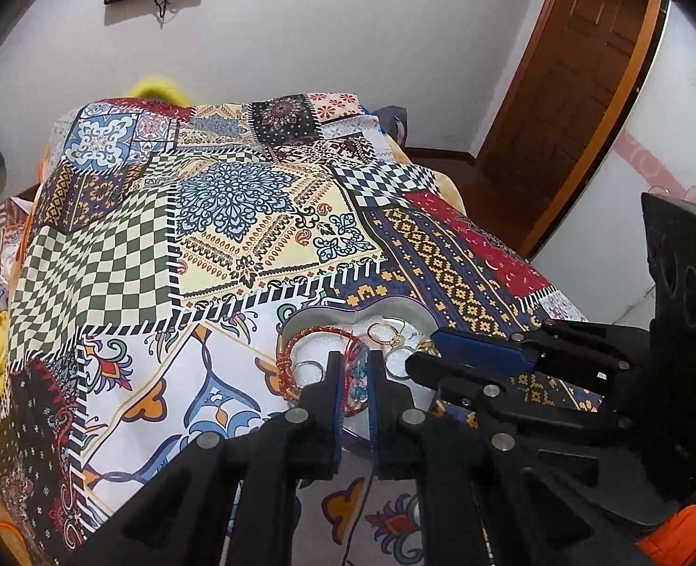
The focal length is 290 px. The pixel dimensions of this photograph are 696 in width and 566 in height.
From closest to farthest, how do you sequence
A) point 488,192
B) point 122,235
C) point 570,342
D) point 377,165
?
point 570,342 → point 122,235 → point 377,165 → point 488,192

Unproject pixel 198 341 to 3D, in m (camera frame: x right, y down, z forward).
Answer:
(-0.101, 0.039, 0.174)

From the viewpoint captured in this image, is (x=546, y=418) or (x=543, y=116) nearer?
(x=546, y=418)

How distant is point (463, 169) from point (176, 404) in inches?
87.72

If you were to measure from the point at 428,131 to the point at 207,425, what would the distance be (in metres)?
1.988

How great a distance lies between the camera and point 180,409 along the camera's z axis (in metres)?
0.142

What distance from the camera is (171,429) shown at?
13.0 cm

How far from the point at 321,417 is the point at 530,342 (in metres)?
0.111

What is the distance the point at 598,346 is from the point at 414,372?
4.12 inches

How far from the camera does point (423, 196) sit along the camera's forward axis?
1.229 ft

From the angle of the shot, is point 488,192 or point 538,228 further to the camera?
point 488,192

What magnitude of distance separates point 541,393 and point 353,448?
0.150m

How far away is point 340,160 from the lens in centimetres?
52.6

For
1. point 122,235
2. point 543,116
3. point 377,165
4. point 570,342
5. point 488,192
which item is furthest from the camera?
point 488,192

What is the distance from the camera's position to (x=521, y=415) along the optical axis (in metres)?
0.086

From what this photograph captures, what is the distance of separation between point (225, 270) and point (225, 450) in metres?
0.168

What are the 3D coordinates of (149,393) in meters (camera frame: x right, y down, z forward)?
(-0.123, 0.067, 0.138)

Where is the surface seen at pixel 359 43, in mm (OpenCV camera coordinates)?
(43, -1151, 1038)

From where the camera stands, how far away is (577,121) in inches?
42.39

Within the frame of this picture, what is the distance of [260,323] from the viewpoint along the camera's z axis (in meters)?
0.195

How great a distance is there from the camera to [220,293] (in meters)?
0.201

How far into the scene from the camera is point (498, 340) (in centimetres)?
13.2

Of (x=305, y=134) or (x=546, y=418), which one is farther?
(x=305, y=134)
